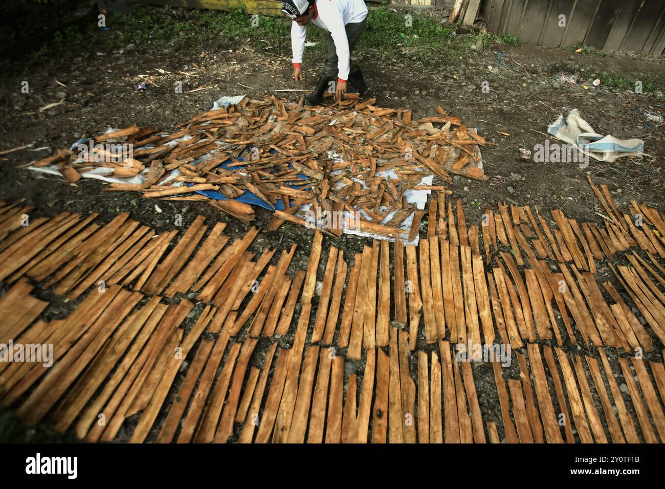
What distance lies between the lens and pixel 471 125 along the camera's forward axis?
4953 millimetres

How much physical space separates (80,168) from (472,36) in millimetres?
6554

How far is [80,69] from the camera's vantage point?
17.3 feet

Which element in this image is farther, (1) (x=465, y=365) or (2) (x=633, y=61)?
(2) (x=633, y=61)

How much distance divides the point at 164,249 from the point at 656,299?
13.4 ft

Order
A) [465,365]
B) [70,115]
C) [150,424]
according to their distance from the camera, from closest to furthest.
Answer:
[150,424] < [465,365] < [70,115]

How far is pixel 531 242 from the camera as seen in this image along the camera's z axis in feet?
11.5

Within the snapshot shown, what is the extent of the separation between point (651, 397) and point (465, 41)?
6174 mm

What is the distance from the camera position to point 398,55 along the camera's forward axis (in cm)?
627

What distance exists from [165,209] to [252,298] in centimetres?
137

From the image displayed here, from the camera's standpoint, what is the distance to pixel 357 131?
15.3 ft

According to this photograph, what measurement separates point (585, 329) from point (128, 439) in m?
3.24

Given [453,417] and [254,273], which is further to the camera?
[254,273]

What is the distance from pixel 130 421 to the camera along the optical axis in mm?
2248

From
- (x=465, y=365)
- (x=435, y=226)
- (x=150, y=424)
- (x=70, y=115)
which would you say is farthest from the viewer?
(x=70, y=115)

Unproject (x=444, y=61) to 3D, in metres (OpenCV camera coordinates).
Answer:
(1.84, -3.02, 6.17)

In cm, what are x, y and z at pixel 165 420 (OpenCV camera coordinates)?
(-99, 105, 223)

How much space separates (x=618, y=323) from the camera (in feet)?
9.61

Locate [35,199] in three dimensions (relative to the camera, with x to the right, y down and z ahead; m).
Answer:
(-2.71, -0.41, 3.40)

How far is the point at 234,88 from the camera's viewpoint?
536cm

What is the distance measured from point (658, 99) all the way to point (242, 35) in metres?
6.64

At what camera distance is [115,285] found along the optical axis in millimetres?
2791
